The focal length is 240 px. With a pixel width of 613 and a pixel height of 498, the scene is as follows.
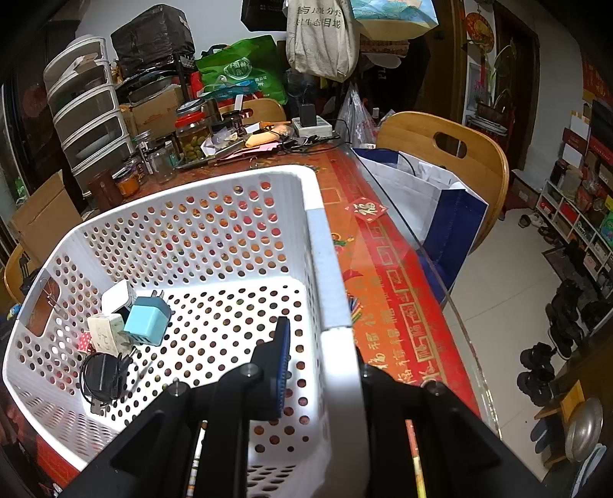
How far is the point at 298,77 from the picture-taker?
91.2 cm

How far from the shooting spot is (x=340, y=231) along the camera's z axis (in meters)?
0.319

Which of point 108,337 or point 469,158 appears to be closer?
point 108,337

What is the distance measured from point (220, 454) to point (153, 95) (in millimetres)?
1269

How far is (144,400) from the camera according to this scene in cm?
15.2

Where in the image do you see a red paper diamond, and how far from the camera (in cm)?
(366, 209), 35.0 cm

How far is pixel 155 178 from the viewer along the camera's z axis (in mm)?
571

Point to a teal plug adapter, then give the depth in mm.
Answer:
(148, 318), 178 mm

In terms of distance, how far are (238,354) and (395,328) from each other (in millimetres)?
151

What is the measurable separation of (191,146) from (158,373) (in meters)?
0.600

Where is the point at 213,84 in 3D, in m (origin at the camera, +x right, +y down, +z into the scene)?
(-0.443, -0.879, 0.846)

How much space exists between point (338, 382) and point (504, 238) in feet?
6.676

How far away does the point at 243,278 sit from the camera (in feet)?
0.725

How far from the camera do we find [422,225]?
46.3 cm

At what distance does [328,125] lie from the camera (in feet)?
1.958

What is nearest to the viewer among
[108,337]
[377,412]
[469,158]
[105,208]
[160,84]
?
[377,412]

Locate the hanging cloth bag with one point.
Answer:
(322, 38)

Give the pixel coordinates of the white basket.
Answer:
(184, 238)

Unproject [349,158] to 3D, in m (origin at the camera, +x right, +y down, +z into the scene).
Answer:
(0.107, -0.241, 0.497)

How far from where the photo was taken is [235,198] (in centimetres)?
16.4

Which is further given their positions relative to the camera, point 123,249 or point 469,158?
point 469,158
